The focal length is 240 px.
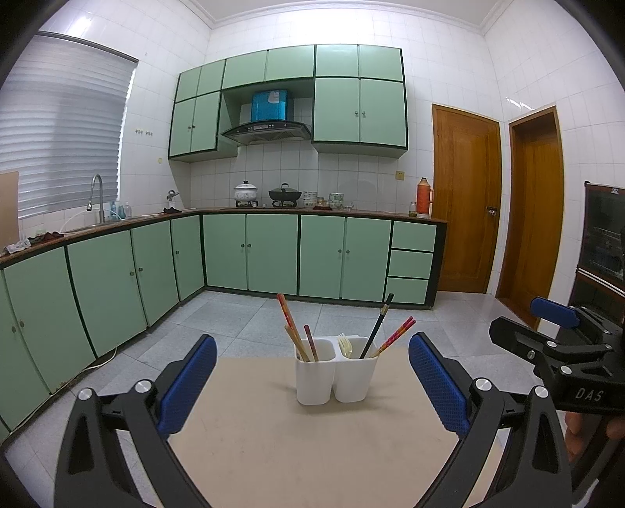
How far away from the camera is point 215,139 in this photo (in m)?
1.888

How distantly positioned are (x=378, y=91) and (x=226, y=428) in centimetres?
224.5

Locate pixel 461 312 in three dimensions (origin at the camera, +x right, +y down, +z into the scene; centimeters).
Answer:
(138.3, 43.0, 187.8)

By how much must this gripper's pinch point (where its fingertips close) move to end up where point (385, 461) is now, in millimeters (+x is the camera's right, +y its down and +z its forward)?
(119, 282, 148)

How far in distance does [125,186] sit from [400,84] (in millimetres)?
2525

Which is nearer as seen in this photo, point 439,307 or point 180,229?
point 180,229

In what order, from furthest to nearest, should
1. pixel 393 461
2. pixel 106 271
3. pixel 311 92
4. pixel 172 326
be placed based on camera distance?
pixel 311 92 > pixel 172 326 > pixel 106 271 > pixel 393 461

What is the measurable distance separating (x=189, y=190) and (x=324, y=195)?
160.4 centimetres

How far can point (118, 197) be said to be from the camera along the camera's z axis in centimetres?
148.5

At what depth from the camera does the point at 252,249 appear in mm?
2021

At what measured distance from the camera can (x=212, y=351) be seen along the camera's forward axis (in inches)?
4.41

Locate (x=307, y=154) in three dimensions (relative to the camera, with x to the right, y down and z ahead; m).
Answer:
(-0.052, -1.120, 2.223)

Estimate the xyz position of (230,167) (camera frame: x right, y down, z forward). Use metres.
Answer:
(-0.899, -1.083, 2.375)

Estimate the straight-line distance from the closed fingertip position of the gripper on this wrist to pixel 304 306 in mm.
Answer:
1885

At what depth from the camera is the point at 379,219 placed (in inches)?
69.93

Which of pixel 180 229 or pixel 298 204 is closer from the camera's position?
pixel 180 229

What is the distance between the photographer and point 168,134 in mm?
1922

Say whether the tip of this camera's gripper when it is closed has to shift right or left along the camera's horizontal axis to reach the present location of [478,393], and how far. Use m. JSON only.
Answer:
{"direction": "right", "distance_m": 0.064}

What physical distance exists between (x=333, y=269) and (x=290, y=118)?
1530 mm

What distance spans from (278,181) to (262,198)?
246 millimetres

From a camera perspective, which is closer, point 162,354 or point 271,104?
point 162,354

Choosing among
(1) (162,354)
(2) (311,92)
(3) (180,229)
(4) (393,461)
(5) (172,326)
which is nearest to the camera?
(4) (393,461)

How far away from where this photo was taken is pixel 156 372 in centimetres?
102.9

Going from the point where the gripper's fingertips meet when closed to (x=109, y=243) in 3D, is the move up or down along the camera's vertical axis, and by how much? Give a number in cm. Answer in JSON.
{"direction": "up", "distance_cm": 16.6}

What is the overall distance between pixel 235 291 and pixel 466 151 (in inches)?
109.06

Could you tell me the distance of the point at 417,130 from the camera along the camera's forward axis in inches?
77.26

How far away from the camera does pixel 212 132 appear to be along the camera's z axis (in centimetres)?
187.0
